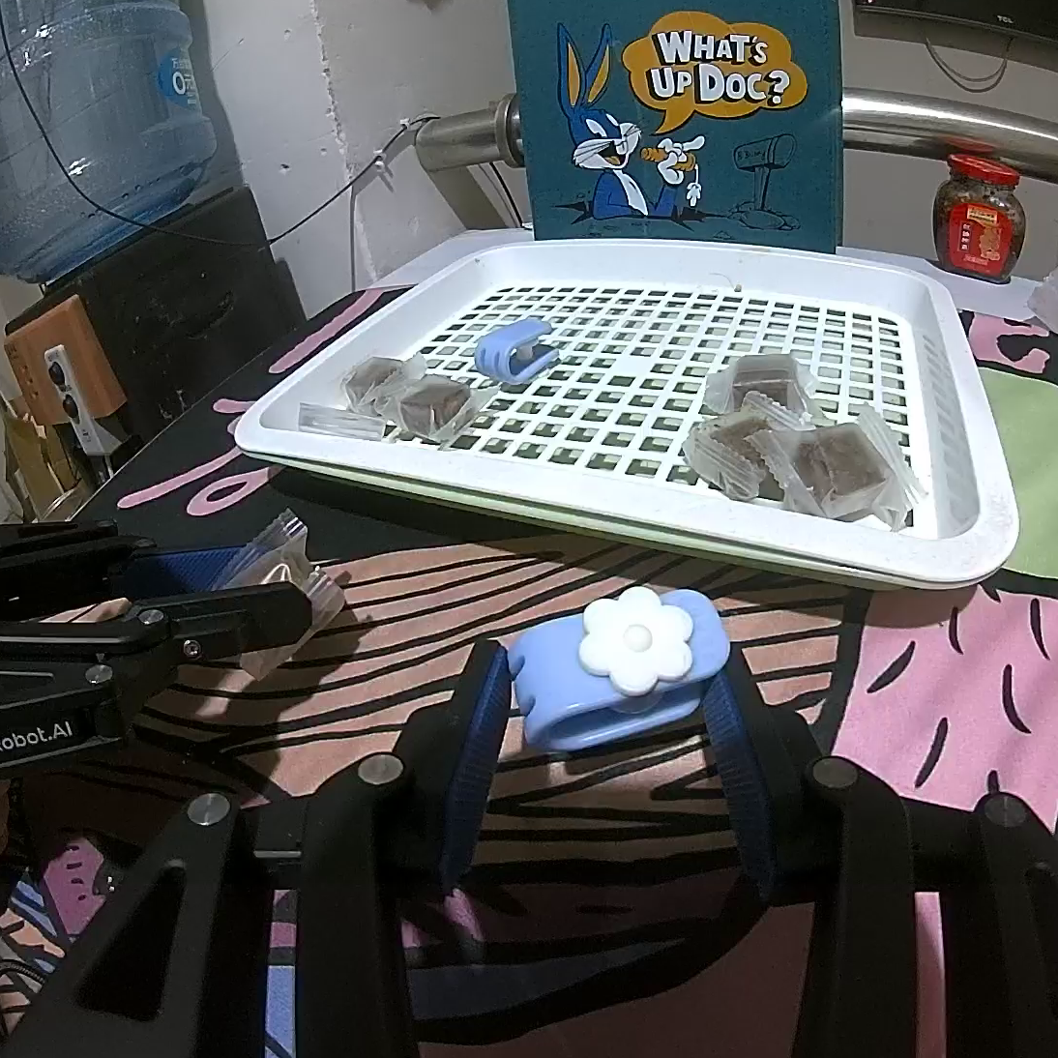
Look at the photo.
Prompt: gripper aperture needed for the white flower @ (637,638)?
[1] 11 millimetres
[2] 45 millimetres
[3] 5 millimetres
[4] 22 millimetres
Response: 4

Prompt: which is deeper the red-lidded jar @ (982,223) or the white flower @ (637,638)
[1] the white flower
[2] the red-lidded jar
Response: 2

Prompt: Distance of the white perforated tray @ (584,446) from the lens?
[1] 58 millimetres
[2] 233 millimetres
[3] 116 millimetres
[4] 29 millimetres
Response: 2

